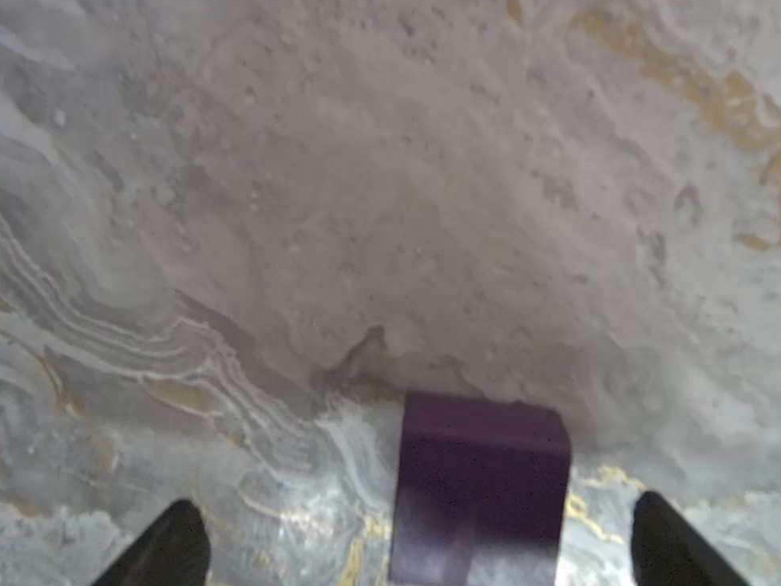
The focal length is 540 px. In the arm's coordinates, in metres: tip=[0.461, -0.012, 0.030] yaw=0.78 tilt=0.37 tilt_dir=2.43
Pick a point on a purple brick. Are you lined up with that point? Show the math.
Purple brick: pixel (477, 501)
Spot straight below the gripper: (418, 519)
Error right in the image ≈ 0.010 m
Error up in the image ≈ 0.004 m
Image right, in the arm's axes = (cos(yaw), sin(yaw)) = (cos(0.78), sin(0.78)) = (0.711, 0.703)
Image up, in the arm's axes = (-sin(yaw), cos(yaw)) = (-0.703, 0.711)
Move = error right × image right + error up × image up = 0.010 × (0.711, 0.703) + 0.004 × (-0.703, 0.711) = (0.004, 0.010) m
Goal = tip + move = (0.461, -0.012) + (0.004, 0.010) = (0.465, -0.002) m
Distance to move = √(0.004² + 0.010²) = 0.011 m
Lined up (within 0.02 m)? 0.011 < 0.02, so yes
